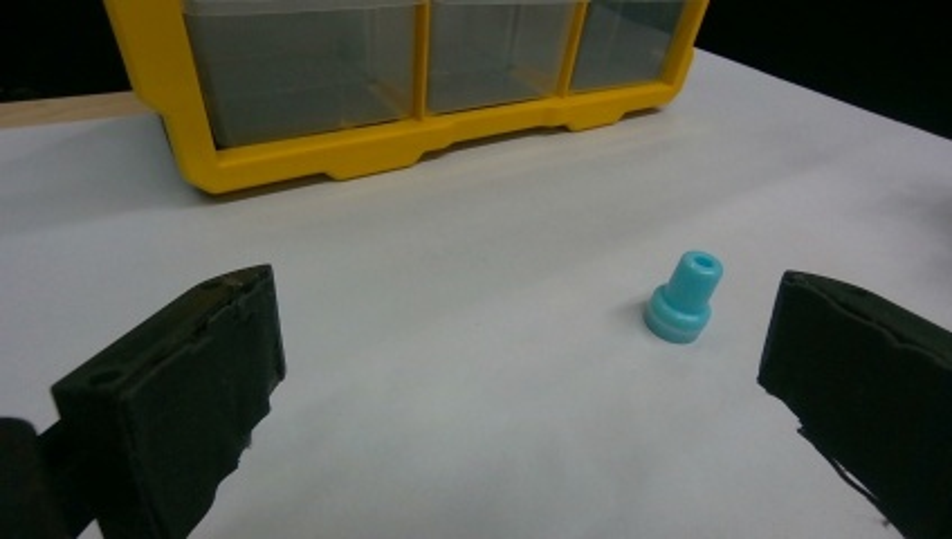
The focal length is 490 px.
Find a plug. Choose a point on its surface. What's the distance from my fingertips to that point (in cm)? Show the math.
Where the fingertips would meet: at (520, 297), depth ≈ 11.2 cm
Plug: at (683, 299), depth ≈ 20.7 cm
Forward = object depth - fingertip depth = 20.7 - 11.2 = 9.5 cm
Right of the fingertips ≈ 7.9 cm
Down from the fingertips ≈ 0.7 cm
Total distance = sqrt(forward^2 + right^2 + down^2) = sqrt(9.5^2 + 7.9^2 + 0.7^2) = 12.4 cm
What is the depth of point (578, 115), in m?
0.37
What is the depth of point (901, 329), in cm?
6.0
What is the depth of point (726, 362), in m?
0.21
